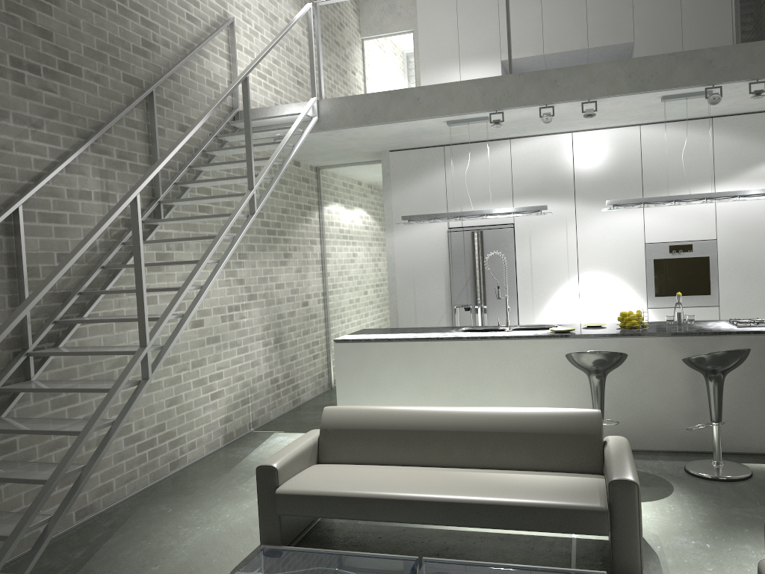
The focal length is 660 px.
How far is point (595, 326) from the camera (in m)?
6.059
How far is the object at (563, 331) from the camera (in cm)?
575.8
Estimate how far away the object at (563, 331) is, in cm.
575.8
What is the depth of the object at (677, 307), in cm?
584.8
